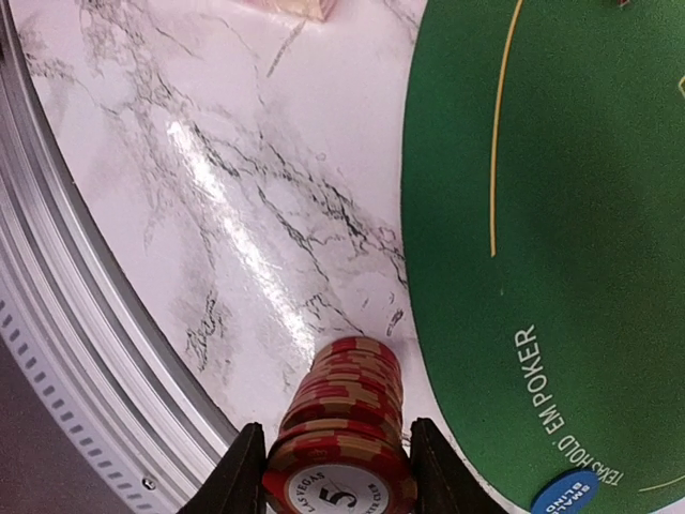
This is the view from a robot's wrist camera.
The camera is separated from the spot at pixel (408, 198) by 14.2cm.
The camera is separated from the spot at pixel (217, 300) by 15.8cm.
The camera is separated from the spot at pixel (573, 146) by 13.1cm.
